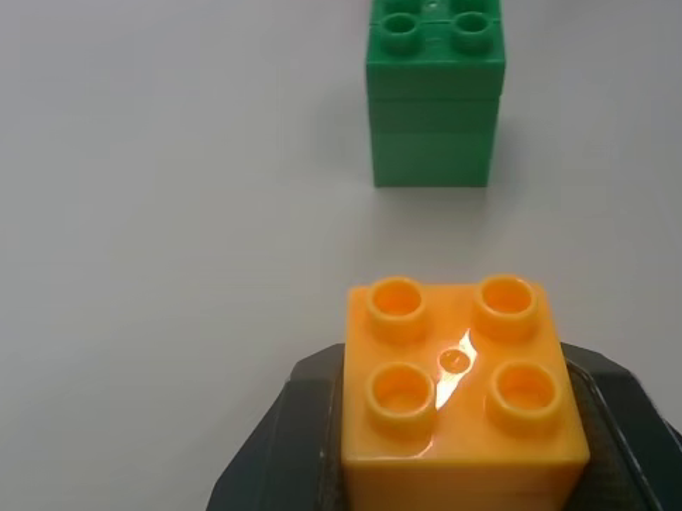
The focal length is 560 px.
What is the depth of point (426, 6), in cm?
13.7
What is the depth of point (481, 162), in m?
0.15
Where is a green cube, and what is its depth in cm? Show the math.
Position in the image: (436, 80)
Edge pixels: (367, 83), (503, 83)
Span in the image = 503 - 367 = 136 px
True span: about 3.2 cm
Distance = focal length * true span / span in the image = 560 * 3.2 / 136 = 13.2 cm
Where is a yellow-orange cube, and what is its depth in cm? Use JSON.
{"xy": [462, 414], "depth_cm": 7.3}
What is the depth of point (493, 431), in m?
0.07
